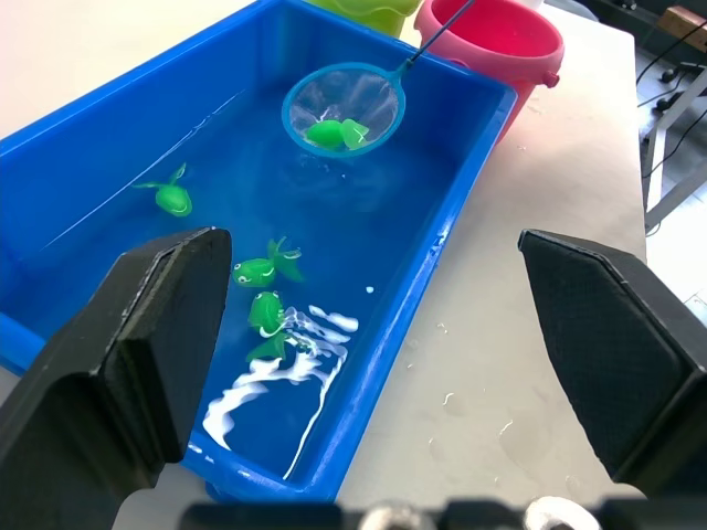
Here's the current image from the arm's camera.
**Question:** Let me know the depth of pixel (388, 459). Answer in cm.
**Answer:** 18.5 cm

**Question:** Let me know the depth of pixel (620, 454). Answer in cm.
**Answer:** 6.7 cm

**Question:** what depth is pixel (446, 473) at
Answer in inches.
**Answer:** 7.3 in

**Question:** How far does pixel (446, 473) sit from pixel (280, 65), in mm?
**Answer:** 293 mm

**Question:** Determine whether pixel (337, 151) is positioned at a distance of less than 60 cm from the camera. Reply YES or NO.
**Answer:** YES

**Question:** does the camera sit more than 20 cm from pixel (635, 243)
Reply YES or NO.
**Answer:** YES

